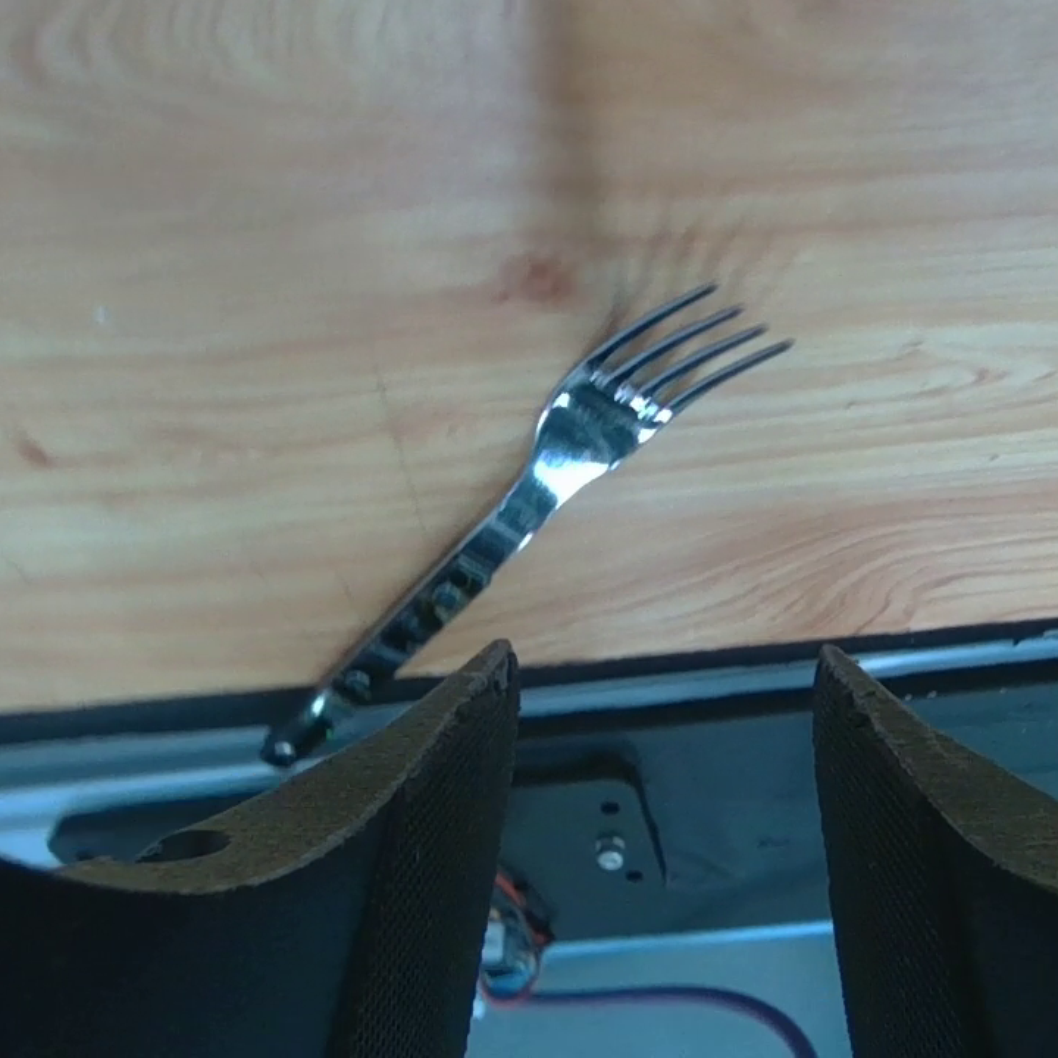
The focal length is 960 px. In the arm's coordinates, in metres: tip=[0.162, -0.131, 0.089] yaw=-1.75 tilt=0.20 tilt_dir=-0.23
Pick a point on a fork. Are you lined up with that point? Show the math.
Fork: pixel (626, 391)
Where the gripper would land: (664, 387)
Offset right in the image: about -0.009 m
Offset up in the image: about -0.002 m
Image right, in the arm's axes = (cos(yaw), sin(yaw)) = (cos(-1.75), sin(-1.75)) = (-0.178, -0.984)
Image up, in the arm's axes = (-sin(yaw), cos(yaw)) = (0.984, -0.178)
Move = offset right * image right + offset up * image up = -0.009 * (-0.178, -0.984) + (-0.002) * (0.984, -0.178) = (0.000, 0.009) m
New position = tip + move = (0.162, -0.131) + (0.000, 0.009) = (0.162, -0.122) m
Length of the move = sqrt(0.000^2 + 0.009^2) = 0.009 m
Lined up (within 0.02 m)? 0.009 < 0.02, so yes
